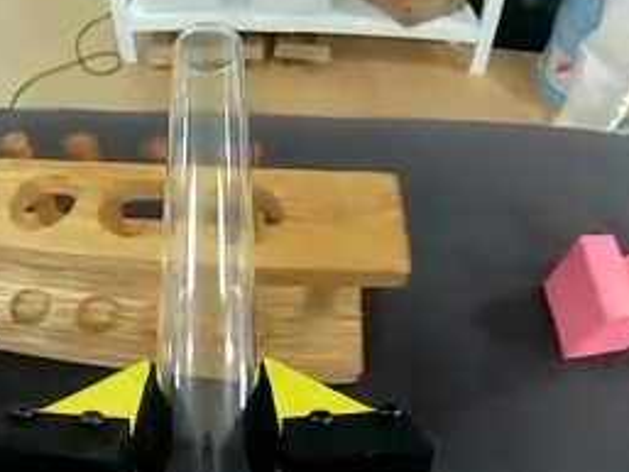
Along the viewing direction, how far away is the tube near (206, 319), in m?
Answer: ~0.106 m
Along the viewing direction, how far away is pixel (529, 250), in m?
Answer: ~0.248 m
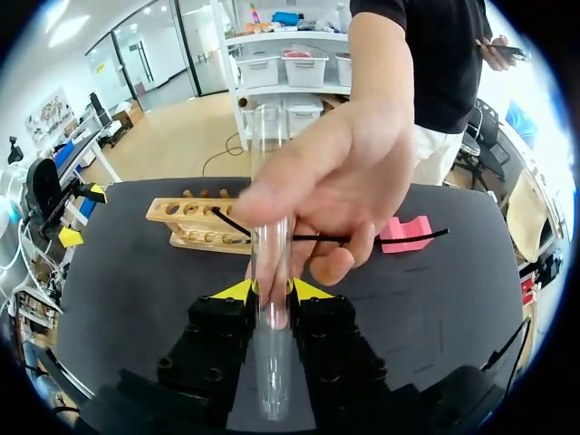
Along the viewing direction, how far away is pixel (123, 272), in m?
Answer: ~0.256 m
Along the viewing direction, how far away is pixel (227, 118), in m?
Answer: ~2.100 m
